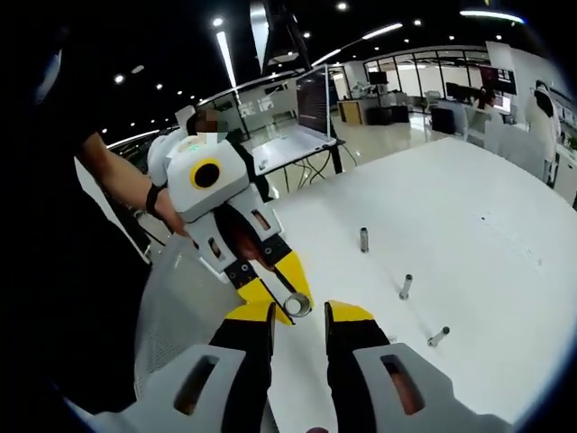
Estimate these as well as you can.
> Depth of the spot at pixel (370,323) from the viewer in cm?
About 7.5 cm
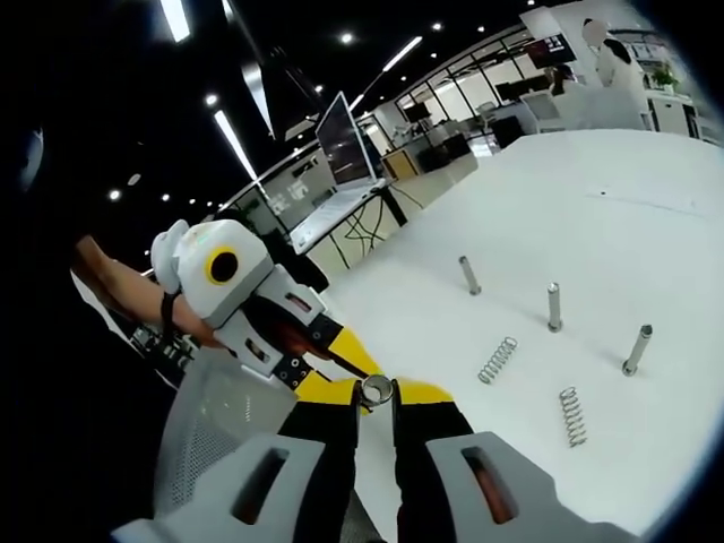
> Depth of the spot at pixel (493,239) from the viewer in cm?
About 37.7 cm
